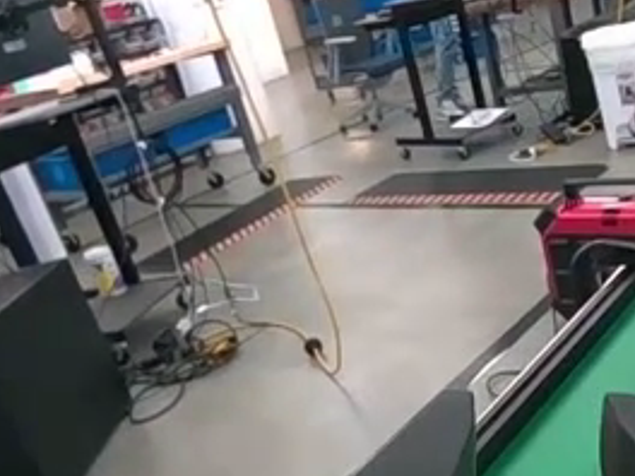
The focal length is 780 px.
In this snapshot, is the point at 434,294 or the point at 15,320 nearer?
the point at 15,320

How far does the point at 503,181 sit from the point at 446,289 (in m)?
1.387

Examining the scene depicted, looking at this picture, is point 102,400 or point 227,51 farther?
point 227,51

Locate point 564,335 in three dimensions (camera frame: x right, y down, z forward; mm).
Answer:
(198, 78, 603)

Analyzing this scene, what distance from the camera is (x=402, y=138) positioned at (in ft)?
18.527

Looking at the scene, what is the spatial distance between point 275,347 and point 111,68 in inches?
54.95

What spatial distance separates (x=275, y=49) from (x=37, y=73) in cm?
325.7

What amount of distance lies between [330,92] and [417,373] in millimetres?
4153

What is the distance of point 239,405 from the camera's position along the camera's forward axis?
287.0 cm

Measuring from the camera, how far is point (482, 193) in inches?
168.45

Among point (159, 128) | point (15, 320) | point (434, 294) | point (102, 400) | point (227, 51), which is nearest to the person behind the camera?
point (15, 320)

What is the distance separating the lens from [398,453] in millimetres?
83

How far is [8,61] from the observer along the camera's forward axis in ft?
11.179

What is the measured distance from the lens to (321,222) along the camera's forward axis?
15.243 feet

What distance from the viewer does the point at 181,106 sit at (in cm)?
502.7

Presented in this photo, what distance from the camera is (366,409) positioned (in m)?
2.526

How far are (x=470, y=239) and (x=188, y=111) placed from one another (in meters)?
2.159

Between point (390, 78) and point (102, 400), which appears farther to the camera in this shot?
point (390, 78)

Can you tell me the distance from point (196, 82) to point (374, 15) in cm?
135.5

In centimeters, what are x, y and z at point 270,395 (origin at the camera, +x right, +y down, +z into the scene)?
(-15.8, 56.7, 285.1)

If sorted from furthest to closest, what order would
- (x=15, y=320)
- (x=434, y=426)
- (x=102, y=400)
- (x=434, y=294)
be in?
(x=434, y=294) > (x=102, y=400) > (x=15, y=320) > (x=434, y=426)

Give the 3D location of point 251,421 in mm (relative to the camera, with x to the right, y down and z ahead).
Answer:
(-216, 630, 2716)

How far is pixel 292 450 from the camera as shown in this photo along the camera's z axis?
2449mm
